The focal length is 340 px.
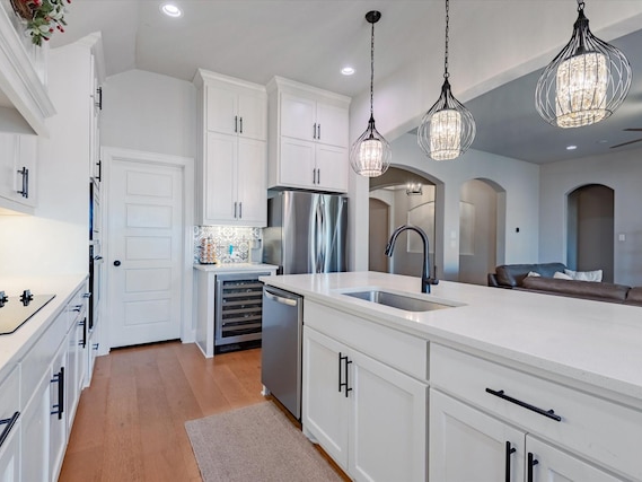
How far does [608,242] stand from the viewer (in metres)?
7.55

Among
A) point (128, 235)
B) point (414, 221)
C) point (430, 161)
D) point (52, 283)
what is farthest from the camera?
point (414, 221)

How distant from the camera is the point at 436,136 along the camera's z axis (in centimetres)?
239

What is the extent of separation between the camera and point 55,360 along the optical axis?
1483 mm

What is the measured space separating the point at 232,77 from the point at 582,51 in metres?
3.34

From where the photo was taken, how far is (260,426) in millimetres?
2246

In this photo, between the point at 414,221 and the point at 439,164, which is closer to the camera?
the point at 439,164

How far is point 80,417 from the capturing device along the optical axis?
7.67 feet

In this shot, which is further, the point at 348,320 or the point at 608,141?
the point at 608,141

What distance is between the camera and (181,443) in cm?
207

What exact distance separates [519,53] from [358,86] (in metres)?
1.97

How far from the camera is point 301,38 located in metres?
3.22

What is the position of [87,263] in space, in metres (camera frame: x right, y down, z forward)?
(-1.82, 0.18, 2.66)

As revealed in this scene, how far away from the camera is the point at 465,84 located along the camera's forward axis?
2.95 m

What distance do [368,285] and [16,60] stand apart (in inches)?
76.6

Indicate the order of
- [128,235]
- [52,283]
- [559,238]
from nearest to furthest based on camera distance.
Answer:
[52,283] < [128,235] < [559,238]

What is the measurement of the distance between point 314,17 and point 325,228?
2155mm

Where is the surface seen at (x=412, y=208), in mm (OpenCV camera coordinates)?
(2429, -872, 9098)

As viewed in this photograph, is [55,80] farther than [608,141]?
No

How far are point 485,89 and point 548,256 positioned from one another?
20.2 ft

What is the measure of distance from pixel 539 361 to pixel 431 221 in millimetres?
8061

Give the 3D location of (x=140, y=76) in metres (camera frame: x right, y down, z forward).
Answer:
(-2.01, -1.83, 3.80)

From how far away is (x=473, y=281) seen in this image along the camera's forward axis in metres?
7.95
